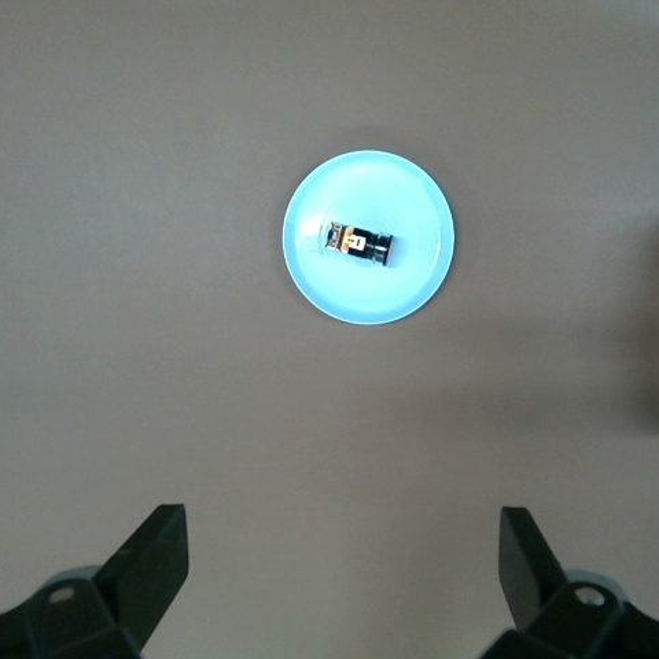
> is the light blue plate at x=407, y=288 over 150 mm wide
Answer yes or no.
yes
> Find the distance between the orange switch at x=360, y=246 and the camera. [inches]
21.9 in
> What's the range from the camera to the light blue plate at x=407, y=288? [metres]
0.593 m
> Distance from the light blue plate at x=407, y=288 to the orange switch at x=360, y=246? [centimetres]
7.5 cm
